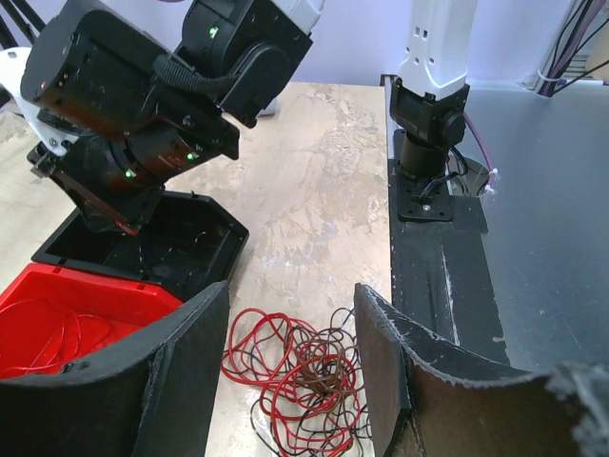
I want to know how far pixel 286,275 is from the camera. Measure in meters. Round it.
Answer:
0.44 meters
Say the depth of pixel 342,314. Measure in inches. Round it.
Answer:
16 inches
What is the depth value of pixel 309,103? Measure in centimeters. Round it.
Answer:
69 centimeters
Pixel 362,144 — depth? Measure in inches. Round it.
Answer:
24 inches
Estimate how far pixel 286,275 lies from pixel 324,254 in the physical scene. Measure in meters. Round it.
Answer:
0.05 meters
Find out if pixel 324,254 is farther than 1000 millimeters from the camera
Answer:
no
